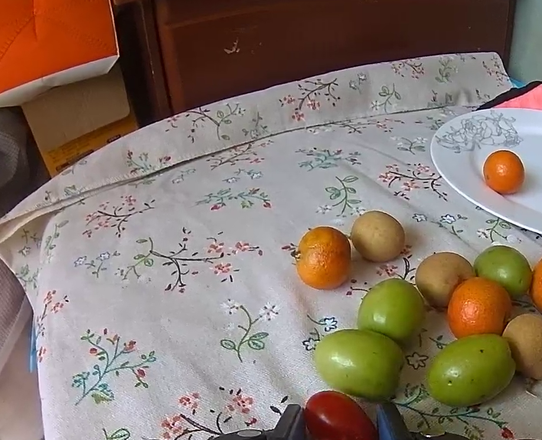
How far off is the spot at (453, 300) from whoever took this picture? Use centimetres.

Looks like 17.3 centimetres.

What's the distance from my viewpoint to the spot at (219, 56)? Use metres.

That's 0.392 metres.

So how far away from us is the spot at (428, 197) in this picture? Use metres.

0.279 metres, roughly.

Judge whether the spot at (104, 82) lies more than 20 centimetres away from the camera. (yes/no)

yes

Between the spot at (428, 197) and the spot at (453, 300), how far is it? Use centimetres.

That's roughly 12.0 centimetres.

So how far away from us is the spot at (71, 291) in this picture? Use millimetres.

Somewhere near 252 millimetres.

